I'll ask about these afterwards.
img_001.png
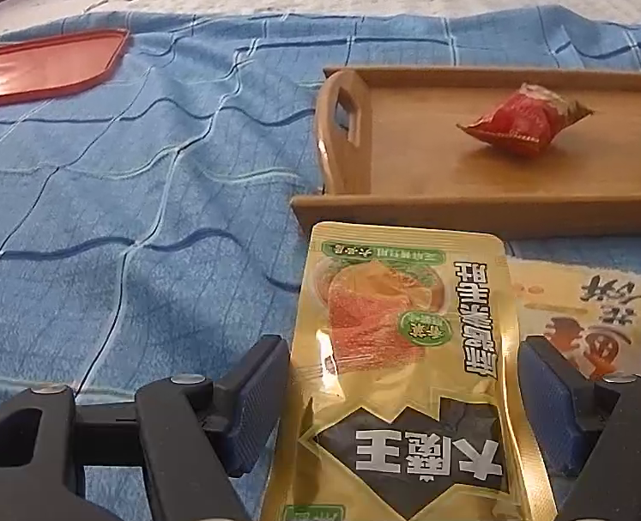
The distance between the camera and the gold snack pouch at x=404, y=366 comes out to 13.2 centimetres.
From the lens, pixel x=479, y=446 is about 11.7 centimetres away.
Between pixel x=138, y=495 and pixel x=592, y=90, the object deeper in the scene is pixel x=592, y=90.
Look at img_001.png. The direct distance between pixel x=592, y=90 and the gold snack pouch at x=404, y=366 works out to 49.1 centimetres.
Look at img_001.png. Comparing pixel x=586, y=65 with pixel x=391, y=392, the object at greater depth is pixel x=586, y=65.
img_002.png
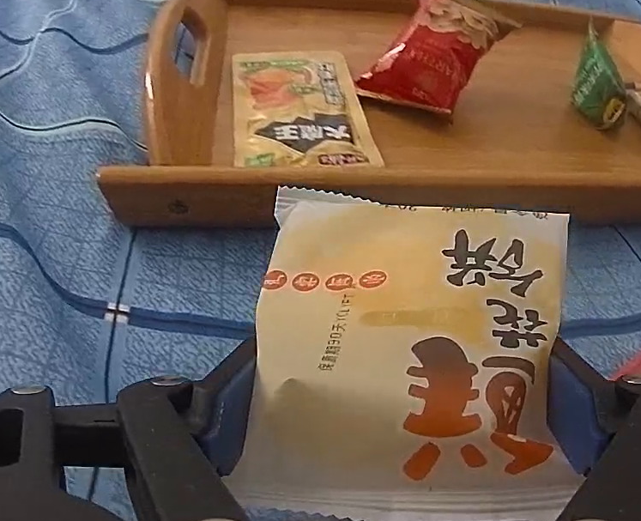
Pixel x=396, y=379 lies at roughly 13.1 centimetres from the camera.
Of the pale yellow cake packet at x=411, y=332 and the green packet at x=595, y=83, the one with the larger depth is the green packet.
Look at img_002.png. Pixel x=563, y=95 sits 36.9 centimetres from the camera.
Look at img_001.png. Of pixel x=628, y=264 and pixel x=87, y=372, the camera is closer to pixel x=87, y=372.
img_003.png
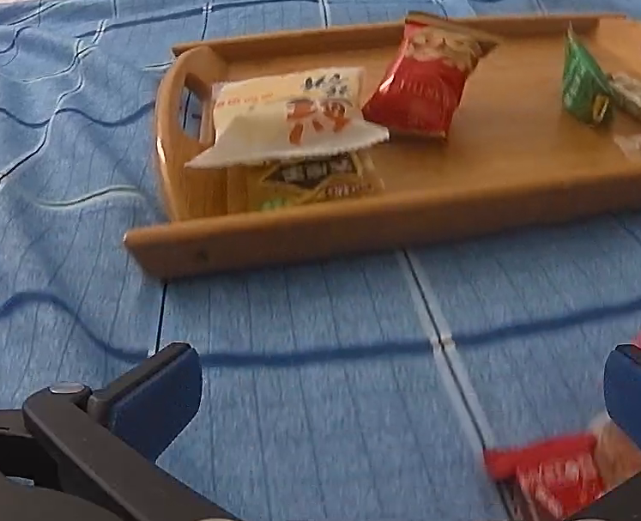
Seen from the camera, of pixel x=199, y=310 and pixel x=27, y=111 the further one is pixel x=27, y=111.
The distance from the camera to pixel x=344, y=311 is 25.7 centimetres.
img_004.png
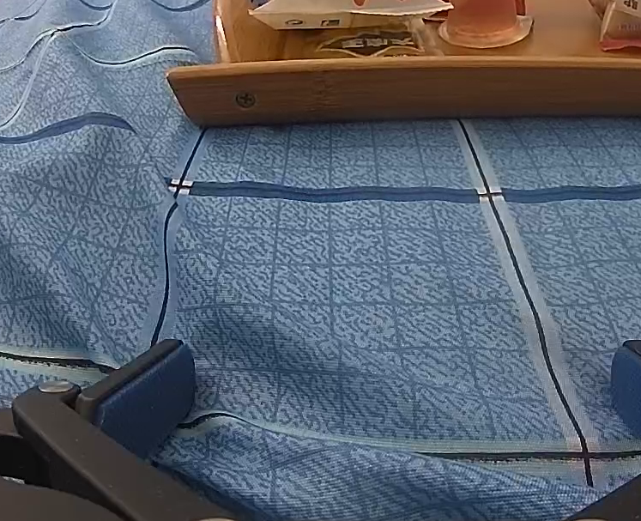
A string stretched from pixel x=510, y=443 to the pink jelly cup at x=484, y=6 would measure 24.2 centimetres.
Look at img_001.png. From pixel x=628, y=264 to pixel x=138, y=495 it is 27.0 centimetres.
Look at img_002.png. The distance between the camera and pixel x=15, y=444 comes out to 9.1 centimetres.
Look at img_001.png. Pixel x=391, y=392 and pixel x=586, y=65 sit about 60.1 centimetres from each other.
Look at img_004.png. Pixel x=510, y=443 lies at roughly 13.2 centimetres from the camera.
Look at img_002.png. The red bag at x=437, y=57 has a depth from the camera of 31.7 centimetres.
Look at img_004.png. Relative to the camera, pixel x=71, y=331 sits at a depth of 16.0 centimetres.
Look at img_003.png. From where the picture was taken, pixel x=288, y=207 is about 29.8 centimetres away.
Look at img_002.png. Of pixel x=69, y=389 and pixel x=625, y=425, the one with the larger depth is pixel x=69, y=389.
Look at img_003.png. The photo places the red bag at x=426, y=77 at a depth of 34.2 centimetres.
